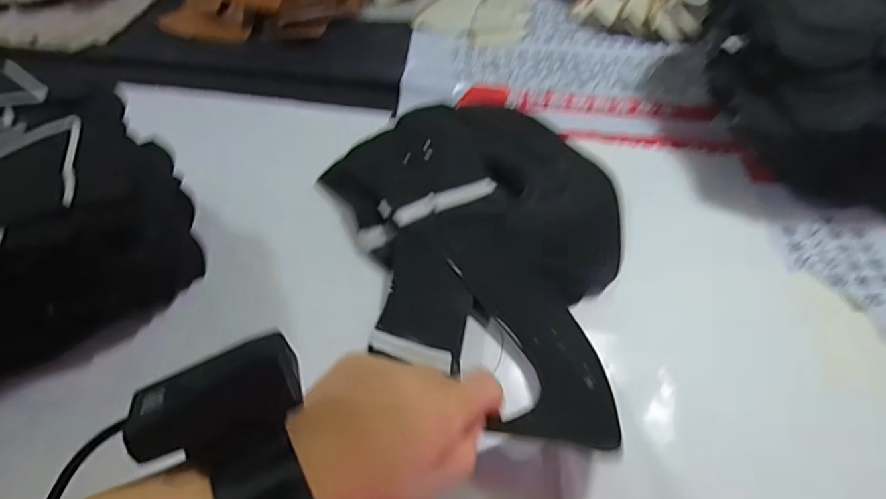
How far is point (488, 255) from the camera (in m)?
0.453
